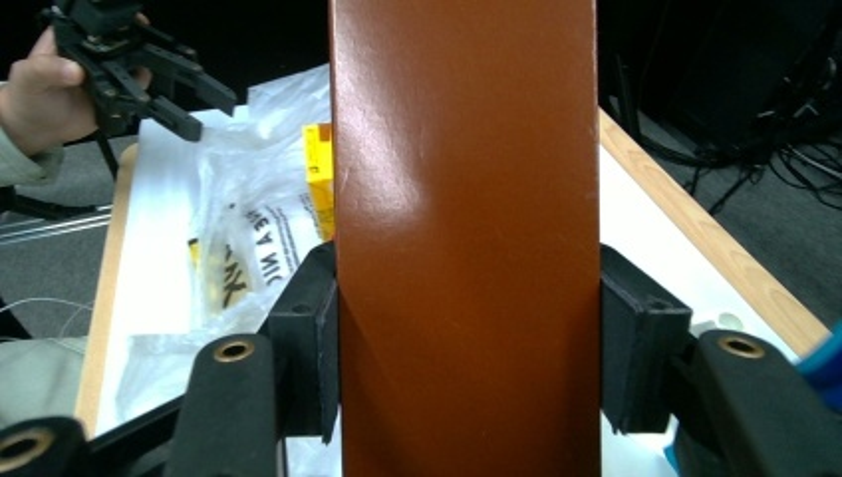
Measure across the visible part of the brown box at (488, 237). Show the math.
Physical size ≈ 4.9 cm
Opposite edges: (336, 239), (596, 236)
Size in pixels = √((596 − 336)² + (239 − 236)²) = 260 px
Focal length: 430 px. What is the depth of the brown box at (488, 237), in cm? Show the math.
Distance from the camera = focal length × physical size / size in pixels = 430 × 4.9 / 260 = 8.1 cm
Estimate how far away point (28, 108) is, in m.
0.37
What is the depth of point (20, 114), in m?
0.37
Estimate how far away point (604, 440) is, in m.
0.29
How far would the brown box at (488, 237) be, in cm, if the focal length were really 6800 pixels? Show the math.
Distance from the camera = focal length × physical size / size in pixels = 6800 × 4.9 / 260 = 128.2 cm
